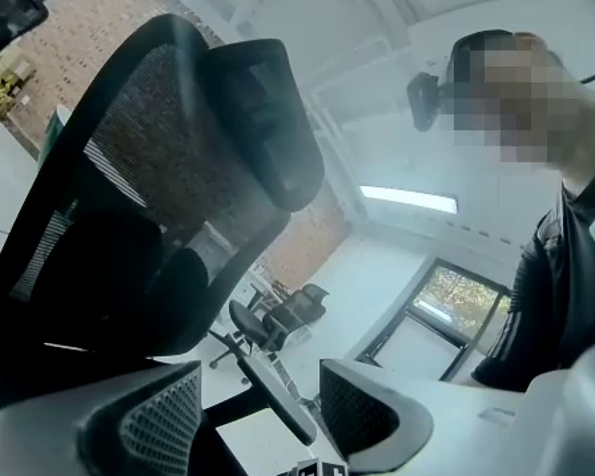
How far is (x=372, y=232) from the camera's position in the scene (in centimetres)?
342.5

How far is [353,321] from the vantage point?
2.477m

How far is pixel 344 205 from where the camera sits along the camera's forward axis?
338.7cm

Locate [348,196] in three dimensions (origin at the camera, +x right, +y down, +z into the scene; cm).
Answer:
(82.8, -68.9, 332.1)

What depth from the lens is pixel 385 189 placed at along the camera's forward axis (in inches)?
94.43

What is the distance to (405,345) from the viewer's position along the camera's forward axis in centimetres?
222.1

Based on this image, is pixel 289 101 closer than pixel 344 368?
No

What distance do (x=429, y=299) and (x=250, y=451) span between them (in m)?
2.638

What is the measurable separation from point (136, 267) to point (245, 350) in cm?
191.6

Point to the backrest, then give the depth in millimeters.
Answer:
[157, 184], 262 millimeters

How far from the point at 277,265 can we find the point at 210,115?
9.308ft

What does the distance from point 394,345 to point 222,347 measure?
83.62 inches

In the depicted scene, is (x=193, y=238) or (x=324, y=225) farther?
(x=324, y=225)

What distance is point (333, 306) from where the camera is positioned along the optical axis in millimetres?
2792

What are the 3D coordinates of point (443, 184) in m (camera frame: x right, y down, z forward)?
(1.657, -0.640, 2.092)

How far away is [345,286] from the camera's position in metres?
2.934

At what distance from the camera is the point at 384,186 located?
2.503m
